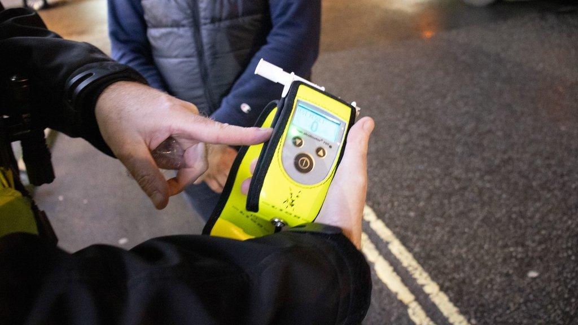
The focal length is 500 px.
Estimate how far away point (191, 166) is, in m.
0.550
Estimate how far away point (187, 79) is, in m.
0.753
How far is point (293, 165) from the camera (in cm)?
54.4
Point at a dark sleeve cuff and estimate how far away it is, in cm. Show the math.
Position in the image: (90, 93)
Opposite edges: (80, 135), (106, 62)
Size in pixels = √((106 - 80)² + (135 - 62)²) = 77 px
Actual size ≈ 8.1 cm
Depth = focal length · actual size / size in pixels = 500 · 8.1 / 77 = 52.6 cm
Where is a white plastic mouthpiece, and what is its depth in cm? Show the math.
Position in the image: (280, 75)
Opposite edges: (257, 67), (323, 90)
Size in pixels = √((323 - 257)² + (90 - 67)²) = 70 px
Actual size ≈ 8.1 cm
Depth = focal length · actual size / size in pixels = 500 · 8.1 / 70 = 57.9 cm
